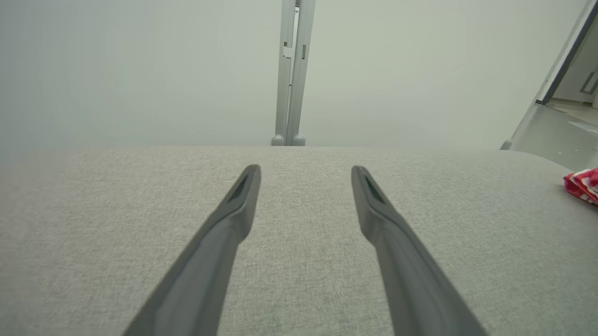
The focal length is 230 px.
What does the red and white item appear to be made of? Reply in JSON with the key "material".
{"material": "fabric"}

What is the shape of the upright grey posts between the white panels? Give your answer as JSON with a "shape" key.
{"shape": "long, narrow and straight"}

When you look at this photo, can you tell me which of the two, the surface at (167,128) or the surface at (382,124), is positioned farther away from the camera that took it?
the surface at (382,124)

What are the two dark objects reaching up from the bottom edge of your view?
They look like the two fingers of my gripper.

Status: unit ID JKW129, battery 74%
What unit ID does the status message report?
JKW129

Between the surface at (519,301) and the grey partition post at pixel (291,70), which is nearer the lens?
the surface at (519,301)

I want to know how far the surface at (260,240) is from the camera.
20.4 cm

